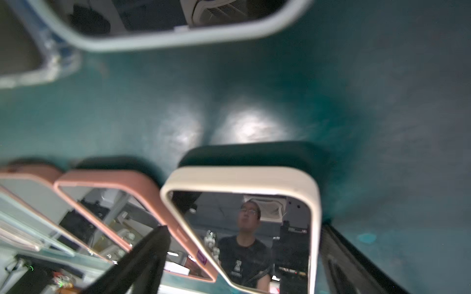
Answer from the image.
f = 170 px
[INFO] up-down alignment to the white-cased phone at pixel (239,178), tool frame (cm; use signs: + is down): -4.5
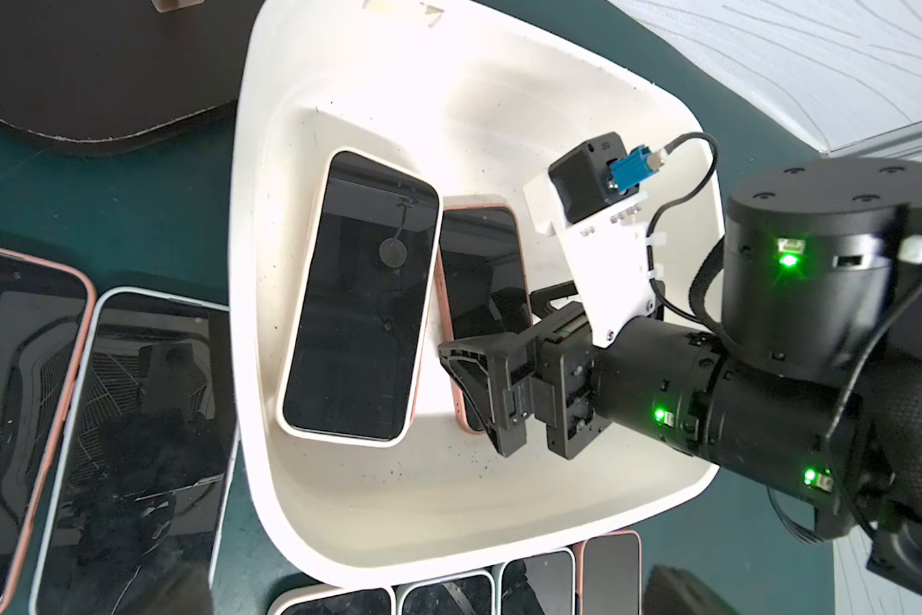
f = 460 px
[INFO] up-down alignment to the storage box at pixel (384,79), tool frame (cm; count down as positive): -9.1
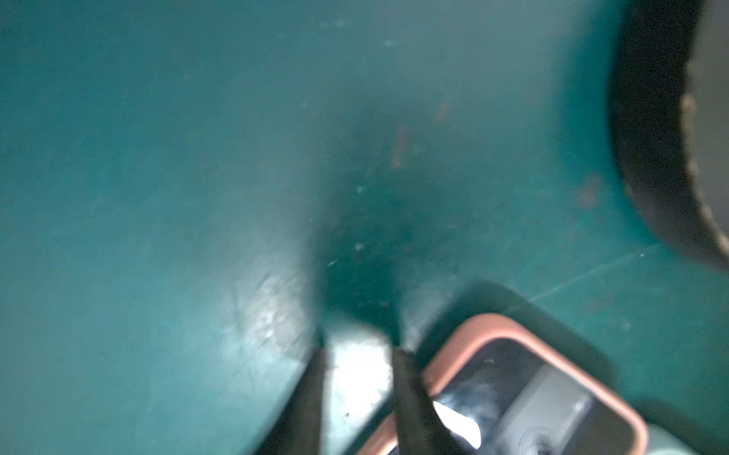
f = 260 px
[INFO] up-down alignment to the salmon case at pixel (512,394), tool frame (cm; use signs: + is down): 0.5
